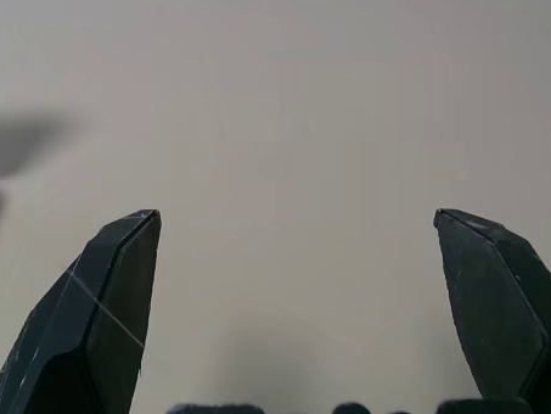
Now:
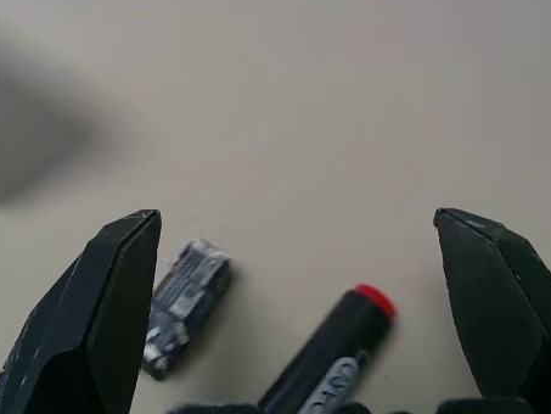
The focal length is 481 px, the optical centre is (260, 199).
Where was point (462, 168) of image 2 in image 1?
[310, 267]
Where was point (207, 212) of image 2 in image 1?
hidden
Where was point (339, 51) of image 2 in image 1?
[190, 180]
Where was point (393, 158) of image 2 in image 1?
[245, 271]
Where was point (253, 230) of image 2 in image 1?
hidden
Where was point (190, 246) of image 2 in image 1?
hidden
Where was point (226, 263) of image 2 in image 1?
hidden
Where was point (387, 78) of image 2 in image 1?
[234, 196]
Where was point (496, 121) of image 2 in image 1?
[336, 216]
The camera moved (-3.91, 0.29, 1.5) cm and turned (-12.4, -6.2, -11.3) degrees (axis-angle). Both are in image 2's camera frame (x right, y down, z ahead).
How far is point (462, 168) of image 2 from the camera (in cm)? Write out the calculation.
Same point in image 1: (310, 267)
Lens distortion: small
Without the rotation = (310, 267) rotated by (12.4, 6.2, 11.3) degrees = (358, 177)
Disparity in x = 358 - 462 = -104 px
Pixels from centre = 358 - 260 = 98 px
Depth = (focal length * move right - pixels from centre * move ahead) / disparity = (481 * (-3.91) - 98 * 1.5) / (-104) = (-1880.71 - 147) / (-104) = -2027.71 / (-104) = 19.5 cm
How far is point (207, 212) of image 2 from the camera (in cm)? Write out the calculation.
Same point in image 1: hidden, so can't triangulate
Estimated depth ~ 17.7 cm
